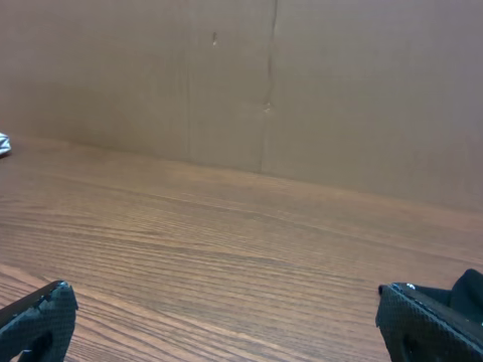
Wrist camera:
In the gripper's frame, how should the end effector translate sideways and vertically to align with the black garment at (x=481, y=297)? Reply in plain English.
The alignment correction needed for the black garment at (x=481, y=297) in the gripper frame is 26.6cm to the right and 18.2cm down.
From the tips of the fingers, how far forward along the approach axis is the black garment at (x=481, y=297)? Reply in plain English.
Along where the gripper points, the separation between its tips and the black garment at (x=481, y=297) is 18.7cm.
